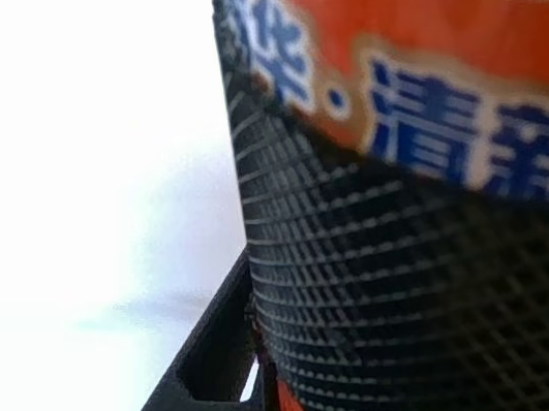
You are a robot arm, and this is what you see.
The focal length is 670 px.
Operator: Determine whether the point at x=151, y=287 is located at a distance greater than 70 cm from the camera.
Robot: No.
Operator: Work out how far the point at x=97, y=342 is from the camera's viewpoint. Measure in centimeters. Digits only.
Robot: 43.1
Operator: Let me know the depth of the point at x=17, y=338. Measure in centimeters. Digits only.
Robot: 42.7
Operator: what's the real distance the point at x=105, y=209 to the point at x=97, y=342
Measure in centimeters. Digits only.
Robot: 9.4
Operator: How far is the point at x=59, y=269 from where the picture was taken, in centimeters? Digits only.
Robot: 40.6
